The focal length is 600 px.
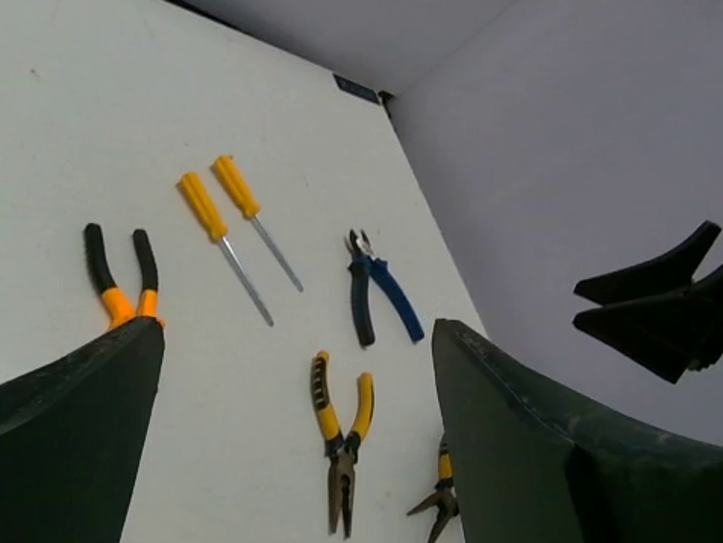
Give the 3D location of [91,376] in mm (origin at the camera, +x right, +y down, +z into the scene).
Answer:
(-49, 19, 104)

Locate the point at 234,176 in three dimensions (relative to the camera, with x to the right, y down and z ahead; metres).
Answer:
(-0.129, -0.096, 0.593)

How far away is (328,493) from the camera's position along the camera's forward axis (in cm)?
51.2

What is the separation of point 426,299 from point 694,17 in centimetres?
48.9

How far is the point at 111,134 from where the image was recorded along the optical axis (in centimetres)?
51.9

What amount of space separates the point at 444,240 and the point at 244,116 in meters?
0.371

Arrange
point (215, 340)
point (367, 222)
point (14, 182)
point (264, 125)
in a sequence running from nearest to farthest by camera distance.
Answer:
1. point (14, 182)
2. point (215, 340)
3. point (264, 125)
4. point (367, 222)

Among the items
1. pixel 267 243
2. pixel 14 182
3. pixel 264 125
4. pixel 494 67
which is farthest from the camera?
pixel 494 67

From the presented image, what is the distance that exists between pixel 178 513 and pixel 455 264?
1.939 feet

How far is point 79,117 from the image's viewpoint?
50.0 centimetres

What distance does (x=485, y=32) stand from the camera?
946 mm

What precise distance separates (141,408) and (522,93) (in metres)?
0.883

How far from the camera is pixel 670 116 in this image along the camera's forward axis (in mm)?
791

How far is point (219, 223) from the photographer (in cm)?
54.8

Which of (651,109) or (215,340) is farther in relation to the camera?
(651,109)

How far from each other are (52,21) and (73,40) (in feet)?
0.077

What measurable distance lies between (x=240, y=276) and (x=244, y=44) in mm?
363

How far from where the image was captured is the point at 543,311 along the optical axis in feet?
2.925

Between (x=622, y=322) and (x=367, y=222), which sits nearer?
(x=622, y=322)

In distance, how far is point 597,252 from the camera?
845mm

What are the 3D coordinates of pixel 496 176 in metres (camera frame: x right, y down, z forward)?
(0.208, -0.147, 0.938)

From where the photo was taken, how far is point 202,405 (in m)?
0.459

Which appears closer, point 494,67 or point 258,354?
point 258,354
